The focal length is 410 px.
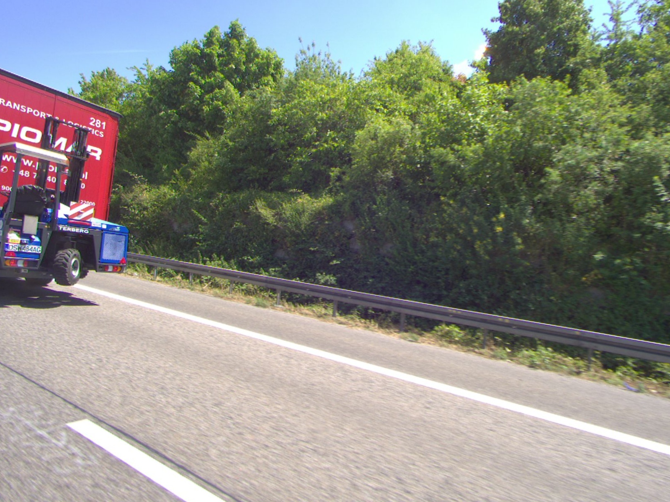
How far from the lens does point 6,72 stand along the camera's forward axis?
22.9ft

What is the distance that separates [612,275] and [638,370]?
2202mm

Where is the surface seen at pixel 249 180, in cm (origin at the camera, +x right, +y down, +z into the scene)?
(-398, -314, 1957)

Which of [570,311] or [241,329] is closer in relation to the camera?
[241,329]

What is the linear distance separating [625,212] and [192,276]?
14.5 metres

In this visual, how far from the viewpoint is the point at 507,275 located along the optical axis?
37.0 feet

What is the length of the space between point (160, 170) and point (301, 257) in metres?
13.5

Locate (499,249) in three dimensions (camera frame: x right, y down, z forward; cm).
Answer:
(466, -4, 1149)

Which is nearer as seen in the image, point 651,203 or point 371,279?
point 651,203

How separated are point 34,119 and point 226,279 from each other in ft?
21.7

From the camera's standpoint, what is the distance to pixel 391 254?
13484 mm

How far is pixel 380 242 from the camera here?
13547mm

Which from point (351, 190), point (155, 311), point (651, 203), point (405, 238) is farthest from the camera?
point (351, 190)

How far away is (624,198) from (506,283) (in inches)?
137

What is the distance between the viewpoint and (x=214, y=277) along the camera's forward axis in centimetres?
1329

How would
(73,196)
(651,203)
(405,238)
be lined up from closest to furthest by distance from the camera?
(73,196), (651,203), (405,238)

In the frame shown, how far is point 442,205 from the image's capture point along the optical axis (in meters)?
13.7

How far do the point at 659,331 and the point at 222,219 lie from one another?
15.4 m

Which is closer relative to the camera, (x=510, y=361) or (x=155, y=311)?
(x=510, y=361)

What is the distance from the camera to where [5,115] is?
7.00m

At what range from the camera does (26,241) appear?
659cm

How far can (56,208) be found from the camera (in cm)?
713

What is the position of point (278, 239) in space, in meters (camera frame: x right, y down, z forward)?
(-2.17, -0.42, 16.08)
